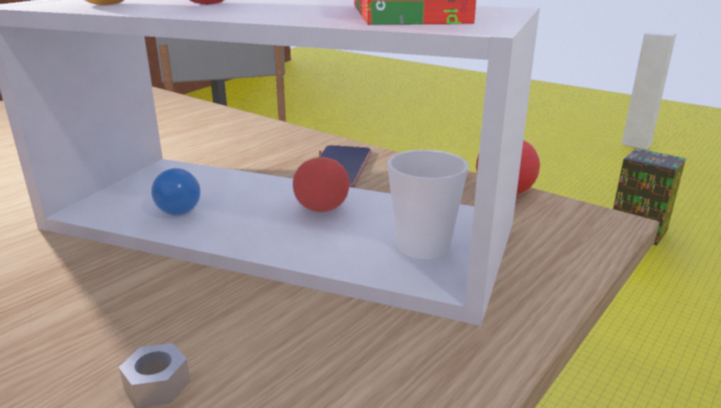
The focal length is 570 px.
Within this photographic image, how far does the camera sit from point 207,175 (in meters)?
0.714

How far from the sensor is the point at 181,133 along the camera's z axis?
915 millimetres

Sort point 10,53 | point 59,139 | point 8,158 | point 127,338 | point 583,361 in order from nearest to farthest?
point 127,338 < point 10,53 < point 59,139 < point 8,158 < point 583,361

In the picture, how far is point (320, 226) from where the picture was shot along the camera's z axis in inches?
23.18

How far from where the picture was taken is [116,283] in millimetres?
518

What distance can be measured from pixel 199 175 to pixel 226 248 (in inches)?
7.81

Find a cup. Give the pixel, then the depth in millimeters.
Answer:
(426, 200), 495 millimeters

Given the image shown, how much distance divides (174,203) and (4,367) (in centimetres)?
21.8

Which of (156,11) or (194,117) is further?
(194,117)

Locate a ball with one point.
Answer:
(175, 191)

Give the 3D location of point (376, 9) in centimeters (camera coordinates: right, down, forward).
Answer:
(1.1, -14.1, 41.6)

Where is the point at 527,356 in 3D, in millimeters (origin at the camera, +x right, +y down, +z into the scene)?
(125, 114, 429)

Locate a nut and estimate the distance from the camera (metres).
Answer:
[158,383], 0.376 metres

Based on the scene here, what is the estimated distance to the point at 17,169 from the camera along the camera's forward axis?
0.771 meters

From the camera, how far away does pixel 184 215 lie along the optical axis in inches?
24.08

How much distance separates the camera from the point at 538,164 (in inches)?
26.33

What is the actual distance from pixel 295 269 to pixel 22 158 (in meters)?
0.310

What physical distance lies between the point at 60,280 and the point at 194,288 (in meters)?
0.125

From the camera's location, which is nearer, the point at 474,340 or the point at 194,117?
the point at 474,340

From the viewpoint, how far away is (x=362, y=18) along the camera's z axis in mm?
458
